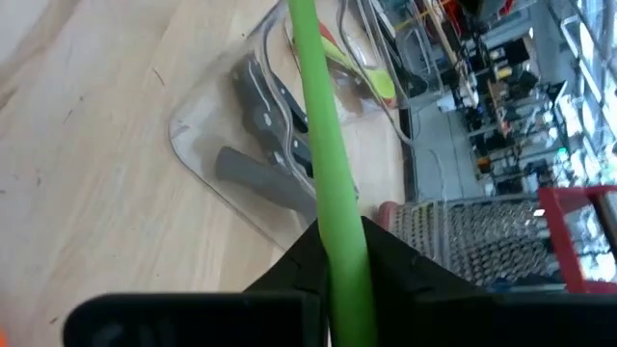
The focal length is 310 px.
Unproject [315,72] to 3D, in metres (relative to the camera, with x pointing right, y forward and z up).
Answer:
(0.002, 0.100, 0.033)

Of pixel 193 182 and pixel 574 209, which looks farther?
pixel 574 209

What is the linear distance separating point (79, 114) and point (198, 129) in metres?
0.078

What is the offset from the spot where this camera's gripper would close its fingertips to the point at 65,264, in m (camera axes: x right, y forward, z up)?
(-0.134, 0.046, -0.027)

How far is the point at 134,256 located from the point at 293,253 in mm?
150

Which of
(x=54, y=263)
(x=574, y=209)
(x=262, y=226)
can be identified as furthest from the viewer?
(x=574, y=209)

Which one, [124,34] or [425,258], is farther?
[124,34]

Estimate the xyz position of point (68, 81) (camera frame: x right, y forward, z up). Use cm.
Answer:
(-14.1, 18.1, 5.5)

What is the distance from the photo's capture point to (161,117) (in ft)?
0.729

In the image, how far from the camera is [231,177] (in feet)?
0.805

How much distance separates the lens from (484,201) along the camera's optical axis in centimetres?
36.0

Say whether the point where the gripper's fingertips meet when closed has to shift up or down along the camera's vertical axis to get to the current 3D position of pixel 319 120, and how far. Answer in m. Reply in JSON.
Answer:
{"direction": "up", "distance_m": 0.035}

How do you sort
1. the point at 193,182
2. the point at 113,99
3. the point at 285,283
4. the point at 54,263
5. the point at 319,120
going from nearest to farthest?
the point at 285,283
the point at 319,120
the point at 54,263
the point at 113,99
the point at 193,182

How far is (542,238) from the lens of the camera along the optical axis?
311mm

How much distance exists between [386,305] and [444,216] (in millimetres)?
338

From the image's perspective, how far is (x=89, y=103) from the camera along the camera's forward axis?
186 mm

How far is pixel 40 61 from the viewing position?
172 mm

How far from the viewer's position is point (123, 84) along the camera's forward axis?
20.6 centimetres

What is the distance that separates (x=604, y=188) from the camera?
0.311m

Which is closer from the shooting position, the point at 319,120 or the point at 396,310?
the point at 396,310

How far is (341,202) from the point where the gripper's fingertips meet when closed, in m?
0.028

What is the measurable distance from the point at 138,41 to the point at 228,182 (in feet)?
0.395

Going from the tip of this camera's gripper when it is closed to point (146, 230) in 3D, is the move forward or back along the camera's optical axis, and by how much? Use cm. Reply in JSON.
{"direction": "forward", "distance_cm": 8.4}

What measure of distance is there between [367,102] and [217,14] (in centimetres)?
27.7

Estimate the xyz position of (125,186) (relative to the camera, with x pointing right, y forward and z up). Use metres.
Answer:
(-0.113, 0.191, -0.007)

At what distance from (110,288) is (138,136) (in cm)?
9.5

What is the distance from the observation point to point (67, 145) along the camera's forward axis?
6.74 inches
